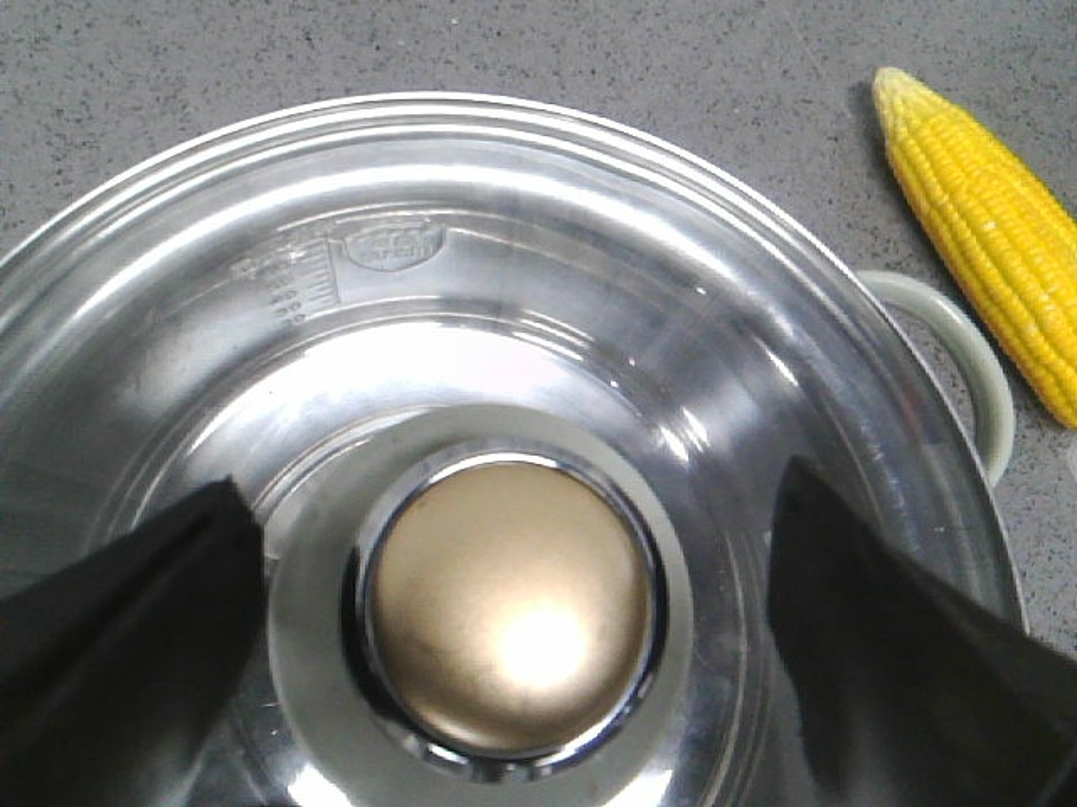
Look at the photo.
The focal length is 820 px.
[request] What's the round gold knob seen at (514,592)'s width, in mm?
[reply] 38 millimeters
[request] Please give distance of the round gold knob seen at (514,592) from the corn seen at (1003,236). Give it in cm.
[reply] Looks like 31.8 centimeters.
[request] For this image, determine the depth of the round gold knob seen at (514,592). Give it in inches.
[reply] Roughly 4.4 inches.
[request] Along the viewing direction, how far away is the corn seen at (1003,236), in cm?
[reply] Its depth is about 34.7 centimeters.
